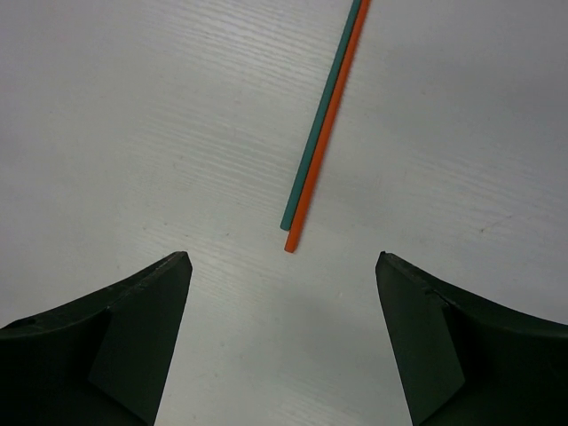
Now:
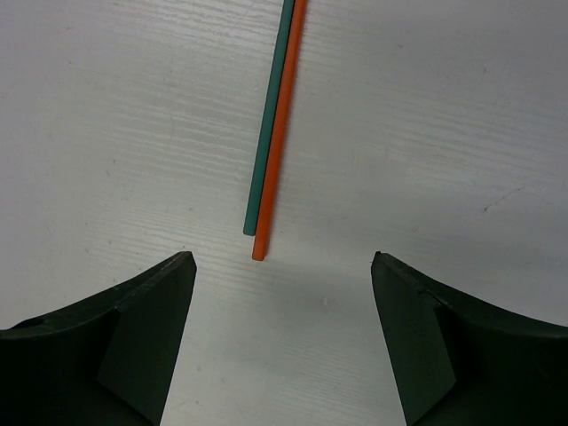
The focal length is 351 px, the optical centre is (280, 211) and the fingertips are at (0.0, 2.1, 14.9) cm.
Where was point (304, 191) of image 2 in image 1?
[334, 199]
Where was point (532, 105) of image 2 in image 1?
[525, 150]
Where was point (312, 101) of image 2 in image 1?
[351, 127]
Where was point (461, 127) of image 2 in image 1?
[466, 161]
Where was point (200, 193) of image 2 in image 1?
[248, 191]
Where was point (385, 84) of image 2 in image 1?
[409, 120]
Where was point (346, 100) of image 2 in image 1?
[377, 129]
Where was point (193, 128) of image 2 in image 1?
[251, 138]
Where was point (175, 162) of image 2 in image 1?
[231, 164]
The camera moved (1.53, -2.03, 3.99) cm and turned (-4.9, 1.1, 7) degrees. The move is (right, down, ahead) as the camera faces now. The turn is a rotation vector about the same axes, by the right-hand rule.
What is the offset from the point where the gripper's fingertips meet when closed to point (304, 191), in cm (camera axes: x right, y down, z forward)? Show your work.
Same point in image 1: (334, 199)
Lens distortion: small
With the camera's turn undone = (334, 199) rotated by (4.9, -1.1, -7) degrees = (324, 163)
Shift in y = 163 - 191 = -28 px
Pixels from centre = 163 - 211 = -48 px
Depth = (focal length × move down - pixels from centre × move ahead) / shift = (351 × (-2.03) - (-48) × 3.99) / (-28) = (-712.53 - (-191.52)) / (-28) = -521.01 / (-28) = 18.6 cm
Right of the camera = (x - centre x) × depth / focal length = (304 - 280) × 18.6 / 351 = 1.3 cm
Down from the camera = (y - centre y) × depth / focal length = (191 - 211) × 18.6 / 351 = -1.1 cm
From the fingertips = (right, down, depth) - fingertips = (1.3, -1.1, 18.6) - (0.0, 2.1, 14.9) = (1.3, -3.2, 3.7) cm
Is that point where the fingertips would close? no
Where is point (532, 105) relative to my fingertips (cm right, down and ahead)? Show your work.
Same point in image 1: (525, 150)
Lens distortion: small
With the camera's turn undone = (525, 150) rotated by (4.9, -1.1, -7) degrees = (509, 90)
Shift in x = 509 - 532 = -23 px
Pixels from centre = 509 - 280 = 229 px
Depth = (focal length × move right - pixels from centre × move ahead) / shift = (351 × 1.53 - 229 × 3.99) / (-23) = (537.03 - 913.71) / (-23) = -376.68 / (-23) = 16.4 cm
Right of the camera ≈ 11.9 cm
Down from the camera ≈ -5.1 cm
From the fingertips = (right, down, depth) - fingertips = (11.9, -5.1, 16.4) - (0.0, 2.1, 14.9) = (11.9, -7.2, 1.5) cm
Is that point where the fingertips would close? no
